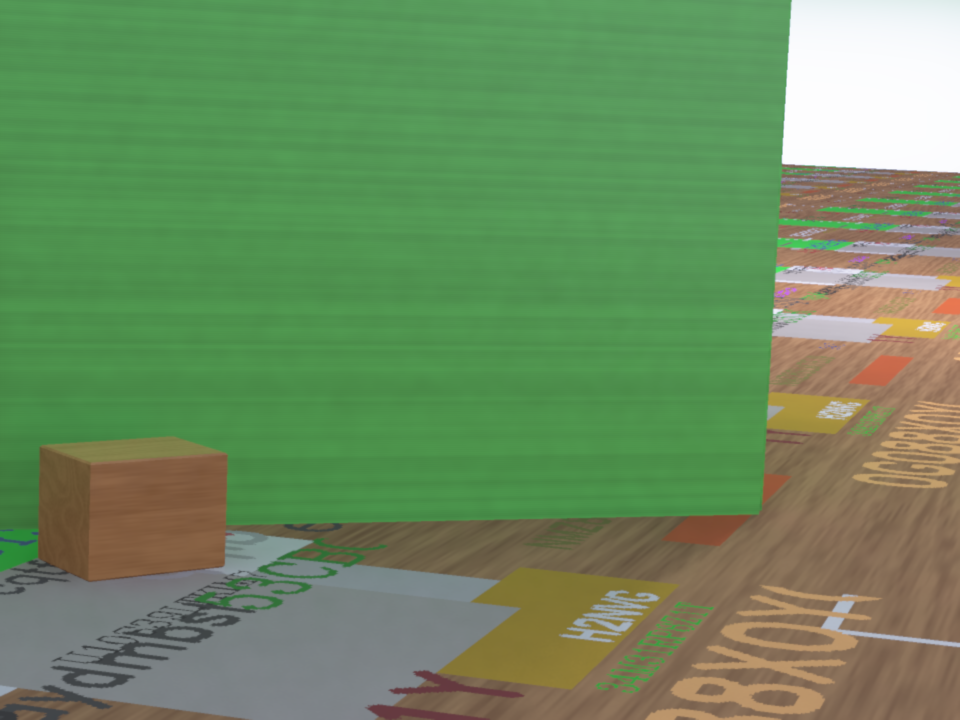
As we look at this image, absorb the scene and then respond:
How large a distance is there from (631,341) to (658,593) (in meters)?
0.11

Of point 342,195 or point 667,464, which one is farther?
point 667,464

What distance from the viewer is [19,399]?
0.56 meters

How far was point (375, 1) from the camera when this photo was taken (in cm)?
57.3

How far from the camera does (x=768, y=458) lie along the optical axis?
729 mm

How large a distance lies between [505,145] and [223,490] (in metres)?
0.13

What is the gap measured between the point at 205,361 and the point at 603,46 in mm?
141

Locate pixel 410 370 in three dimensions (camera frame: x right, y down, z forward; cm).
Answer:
(-1.9, 0.3, 58.9)

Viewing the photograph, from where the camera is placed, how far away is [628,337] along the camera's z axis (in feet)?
1.99

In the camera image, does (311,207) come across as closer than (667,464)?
Yes

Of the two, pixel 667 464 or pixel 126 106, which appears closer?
pixel 126 106

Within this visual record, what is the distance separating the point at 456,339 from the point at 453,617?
0.406 feet

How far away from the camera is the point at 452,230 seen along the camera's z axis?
1.927 feet

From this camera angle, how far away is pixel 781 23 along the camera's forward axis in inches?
23.97

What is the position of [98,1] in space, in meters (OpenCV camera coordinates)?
(-0.099, -0.093, 0.551)

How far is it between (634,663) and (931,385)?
1.725 feet

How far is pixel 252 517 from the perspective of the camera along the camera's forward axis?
58.1 centimetres

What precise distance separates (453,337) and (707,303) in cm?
7.7

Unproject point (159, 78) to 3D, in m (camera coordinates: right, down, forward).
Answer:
(-0.084, -0.074, 0.558)

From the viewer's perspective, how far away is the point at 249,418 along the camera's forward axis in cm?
57.7

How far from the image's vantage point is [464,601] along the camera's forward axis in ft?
1.65
